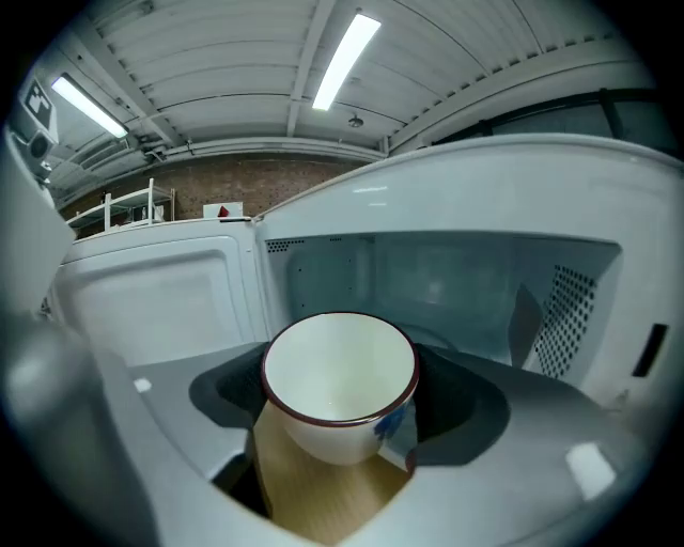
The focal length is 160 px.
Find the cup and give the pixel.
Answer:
[339, 374]

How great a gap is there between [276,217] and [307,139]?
9.632 ft

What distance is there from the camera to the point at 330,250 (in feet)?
1.013

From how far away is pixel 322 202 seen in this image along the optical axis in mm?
103

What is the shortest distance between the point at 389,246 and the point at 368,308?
15.3 centimetres

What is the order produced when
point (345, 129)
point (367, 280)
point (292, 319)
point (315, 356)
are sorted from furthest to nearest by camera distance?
point (345, 129)
point (367, 280)
point (292, 319)
point (315, 356)

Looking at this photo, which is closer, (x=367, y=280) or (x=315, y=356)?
(x=315, y=356)

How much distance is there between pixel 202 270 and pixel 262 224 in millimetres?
97

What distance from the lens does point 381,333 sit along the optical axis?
0.088m

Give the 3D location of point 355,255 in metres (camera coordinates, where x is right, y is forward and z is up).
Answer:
(0.030, 0.364, 0.035)

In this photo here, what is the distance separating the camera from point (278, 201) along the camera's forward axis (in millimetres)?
2521

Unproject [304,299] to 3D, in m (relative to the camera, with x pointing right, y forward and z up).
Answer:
(-0.066, 0.274, -0.049)

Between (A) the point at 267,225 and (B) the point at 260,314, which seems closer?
(A) the point at 267,225

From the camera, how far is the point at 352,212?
3.43 inches

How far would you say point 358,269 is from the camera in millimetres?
376

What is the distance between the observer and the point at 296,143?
2183 mm

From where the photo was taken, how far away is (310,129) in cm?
215.0

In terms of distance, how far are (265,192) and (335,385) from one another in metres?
3.014
